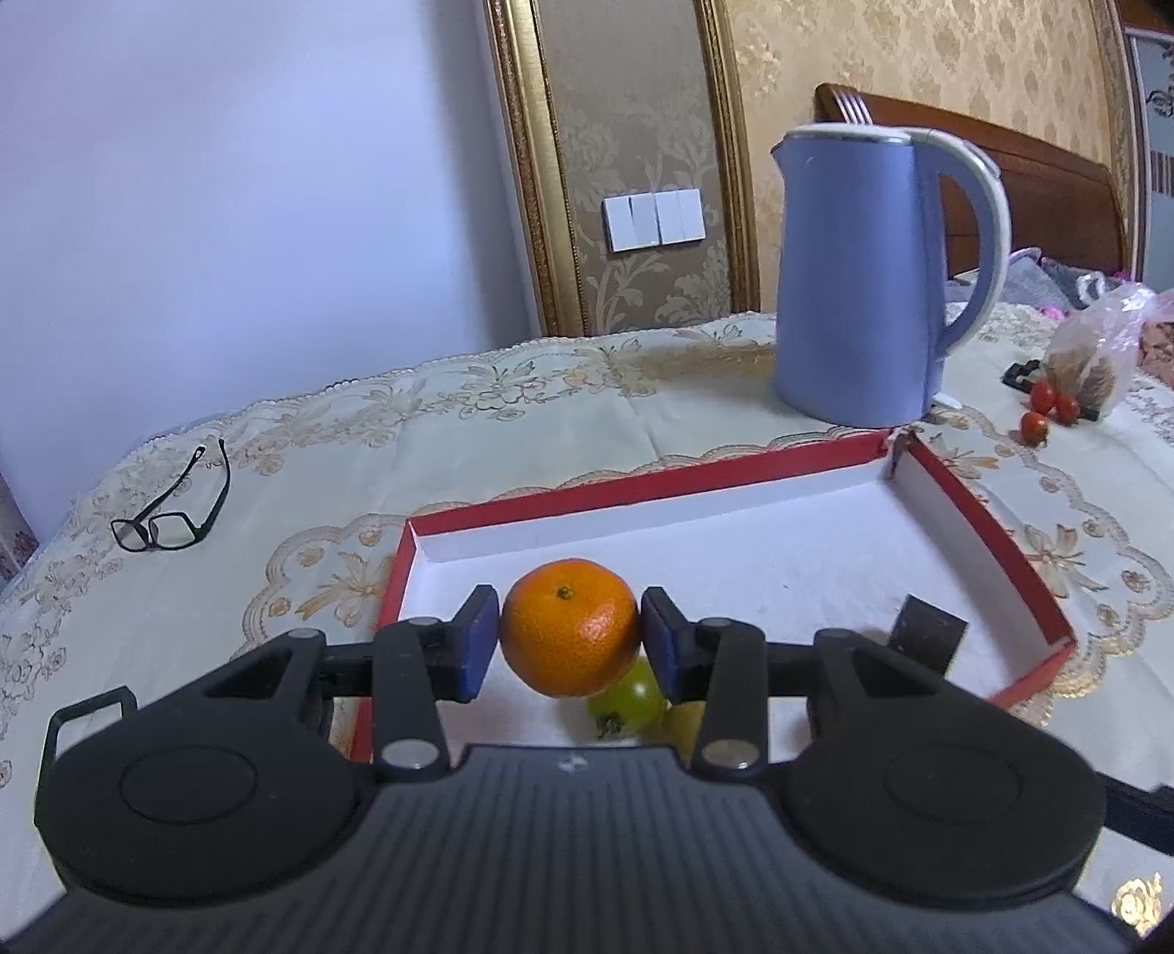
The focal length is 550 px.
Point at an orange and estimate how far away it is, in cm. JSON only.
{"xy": [569, 617], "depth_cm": 13.5}
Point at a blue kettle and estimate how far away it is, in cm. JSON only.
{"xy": [866, 339], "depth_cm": 35.4}
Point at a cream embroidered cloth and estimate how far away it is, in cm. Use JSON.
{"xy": [332, 468], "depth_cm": 44.5}
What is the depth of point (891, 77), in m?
0.83
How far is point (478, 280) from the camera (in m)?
0.88
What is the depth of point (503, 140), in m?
0.73
